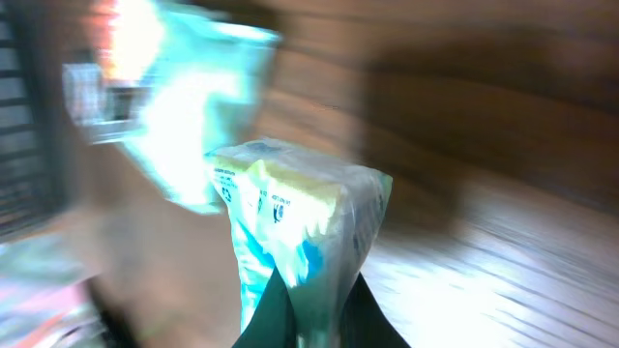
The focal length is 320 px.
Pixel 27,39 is 0.6 inches above the table.
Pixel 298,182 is 2.1 inches above the table.
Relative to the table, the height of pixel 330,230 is 2.3 inches.
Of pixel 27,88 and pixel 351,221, pixel 27,88 is lower.
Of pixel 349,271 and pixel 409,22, pixel 409,22 is lower.
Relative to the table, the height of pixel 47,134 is 0.8 inches.
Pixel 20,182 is 2.5 inches above the table.
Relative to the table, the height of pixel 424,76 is 0.0 inches.
